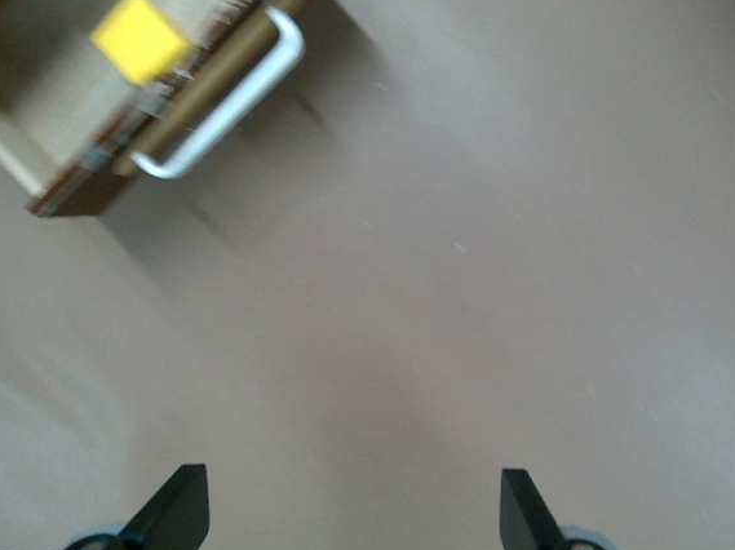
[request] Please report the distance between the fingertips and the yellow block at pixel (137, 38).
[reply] 0.382 m
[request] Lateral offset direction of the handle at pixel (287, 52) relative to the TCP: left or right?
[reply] left
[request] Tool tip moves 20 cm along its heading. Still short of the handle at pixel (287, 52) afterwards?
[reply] yes
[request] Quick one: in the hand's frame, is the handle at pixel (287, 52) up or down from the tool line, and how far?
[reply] up 0.226 m
